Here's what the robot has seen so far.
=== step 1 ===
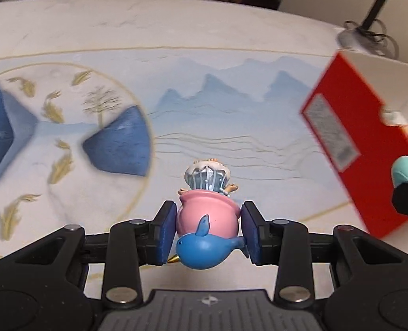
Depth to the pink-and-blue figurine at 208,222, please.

14.2 cm.

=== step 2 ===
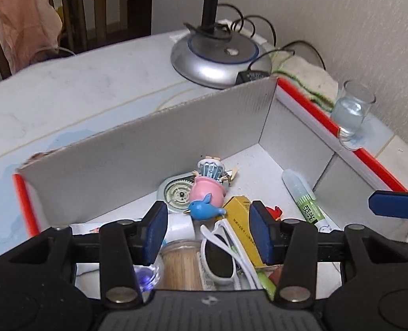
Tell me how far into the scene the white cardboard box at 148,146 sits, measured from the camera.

27.3 cm.

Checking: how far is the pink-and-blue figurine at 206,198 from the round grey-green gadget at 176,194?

5.0 cm.

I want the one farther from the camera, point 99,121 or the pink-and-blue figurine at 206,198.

Point 99,121.

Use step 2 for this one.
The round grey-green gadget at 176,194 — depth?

31.3 cm.

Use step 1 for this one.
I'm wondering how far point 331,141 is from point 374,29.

70.1 cm.

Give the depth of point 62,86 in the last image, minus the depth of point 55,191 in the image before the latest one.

19.0 cm.

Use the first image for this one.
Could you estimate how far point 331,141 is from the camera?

34.7 cm.

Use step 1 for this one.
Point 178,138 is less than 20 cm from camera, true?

No.

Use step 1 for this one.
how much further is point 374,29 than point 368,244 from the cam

68.9 cm.

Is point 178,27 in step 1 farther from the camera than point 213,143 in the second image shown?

Yes.

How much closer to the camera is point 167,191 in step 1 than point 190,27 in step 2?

21.5 cm.

